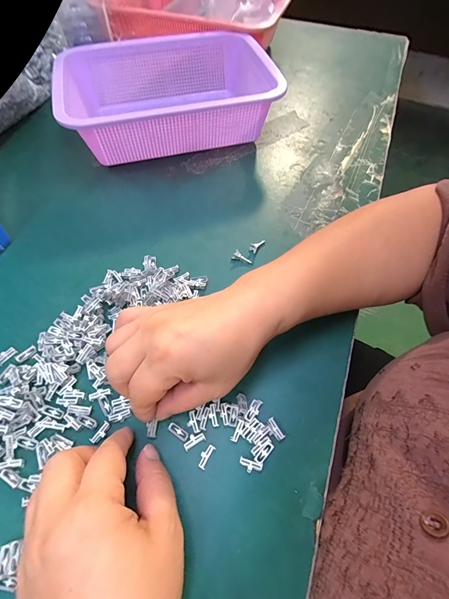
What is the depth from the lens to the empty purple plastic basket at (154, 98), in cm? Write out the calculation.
Opposite edges: (51, 110), (285, 78)
Real size parallel to the image plane: about 31.4 cm
Size in the image = sqrt((285 - 51)^2 + (110 - 78)^2) = 236 px
Focal length: about 300 px
Depth = focal length * real size / size in the image = 300 * 31.4 / 236 = 39.9 cm
